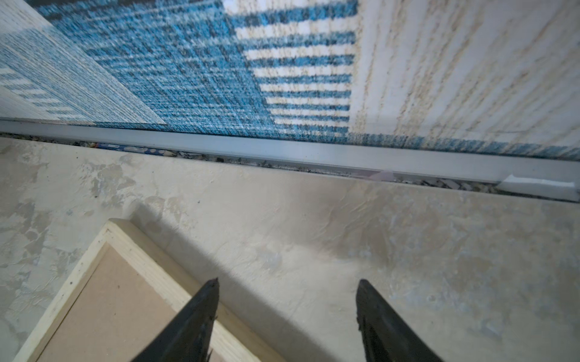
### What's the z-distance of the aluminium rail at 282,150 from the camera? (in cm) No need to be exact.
Close to 20 centimeters.

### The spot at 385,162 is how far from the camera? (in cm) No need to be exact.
Roughly 18 centimeters.

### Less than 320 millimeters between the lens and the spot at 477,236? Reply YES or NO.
YES

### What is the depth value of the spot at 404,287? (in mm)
Somewhere near 135 millimeters.

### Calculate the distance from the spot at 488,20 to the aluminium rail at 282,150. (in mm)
That's roughly 153 millimeters.

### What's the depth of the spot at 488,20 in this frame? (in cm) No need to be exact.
Looks like 9 centimeters.

